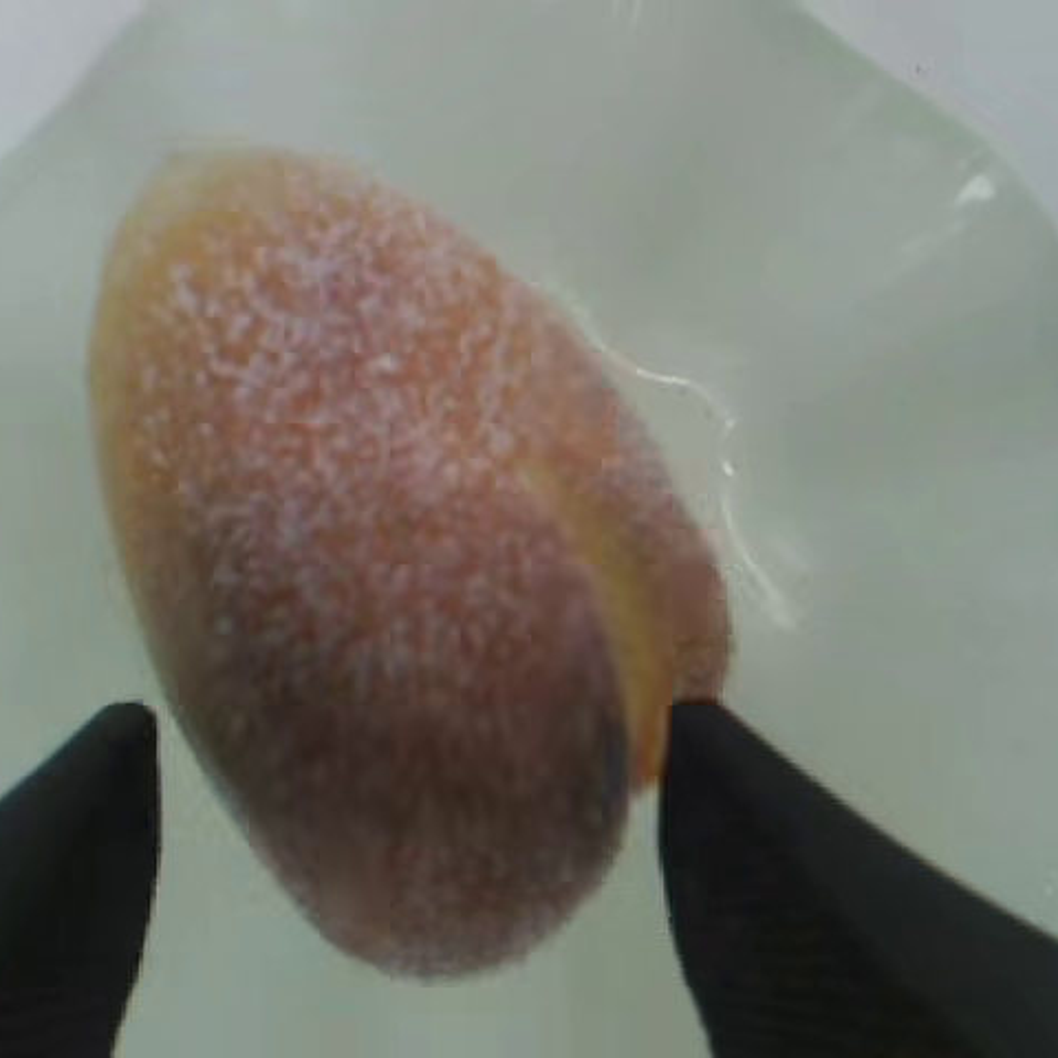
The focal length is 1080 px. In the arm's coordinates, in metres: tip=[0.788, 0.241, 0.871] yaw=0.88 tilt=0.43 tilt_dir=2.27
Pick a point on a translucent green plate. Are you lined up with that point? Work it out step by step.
Translucent green plate: pixel (876, 331)
Spot straight below the gripper: (412, 777)
Offset right in the picture: about 0.090 m
Offset up in the picture: about 0.065 m
Picture right, in the arm's axes = (cos(yaw), sin(yaw)) = (cos(0.88), sin(0.88)) = (0.637, 0.771)
Picture up, in the arm's axes = (-sin(yaw), cos(yaw)) = (-0.771, 0.637)
Move = offset right * picture right + offset up * picture up = 0.090 * (0.637, 0.771) + 0.065 * (-0.771, 0.637) = (0.007, 0.111) m
New position = tip + move = (0.788, 0.241) + (0.007, 0.111) = (0.795, 0.352) m
Length of the move = sqrt(0.007^2 + 0.111^2) = 0.111 m
Lined up (within 0.02 m)? 0.111 >= 0.02, so no
